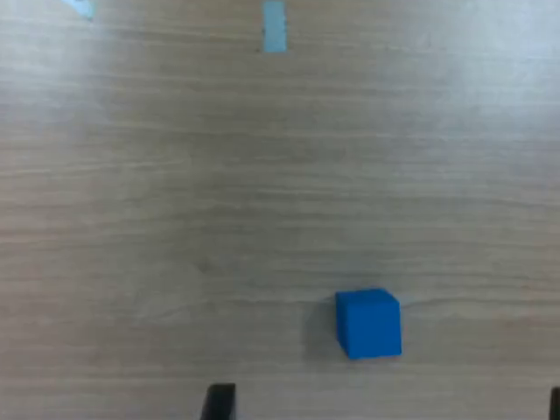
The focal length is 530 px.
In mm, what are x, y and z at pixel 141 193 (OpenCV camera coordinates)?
(-65, -8, 254)

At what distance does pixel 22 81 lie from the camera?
244 millimetres

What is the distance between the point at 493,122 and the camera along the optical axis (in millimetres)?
275

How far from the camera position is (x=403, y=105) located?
0.268 meters

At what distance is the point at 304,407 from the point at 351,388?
2.6 cm

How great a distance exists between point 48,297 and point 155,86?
11.1 cm

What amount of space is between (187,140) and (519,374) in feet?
0.699

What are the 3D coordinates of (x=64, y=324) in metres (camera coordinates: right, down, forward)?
(-0.101, 0.053, 0.254)

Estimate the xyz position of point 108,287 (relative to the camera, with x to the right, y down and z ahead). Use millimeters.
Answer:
(-81, 36, 256)

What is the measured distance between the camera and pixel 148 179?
0.835 feet

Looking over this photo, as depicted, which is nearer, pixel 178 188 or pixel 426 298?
pixel 178 188

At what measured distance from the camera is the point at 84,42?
0.246 m

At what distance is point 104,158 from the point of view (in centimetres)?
25.1

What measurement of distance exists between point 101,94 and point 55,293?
0.312ft

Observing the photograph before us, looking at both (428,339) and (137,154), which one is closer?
(137,154)

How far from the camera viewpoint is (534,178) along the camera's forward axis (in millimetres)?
281

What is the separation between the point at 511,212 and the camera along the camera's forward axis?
0.920ft

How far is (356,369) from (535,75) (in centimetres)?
17.6

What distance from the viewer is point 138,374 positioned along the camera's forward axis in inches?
10.27

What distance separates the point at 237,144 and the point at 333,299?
0.092 m
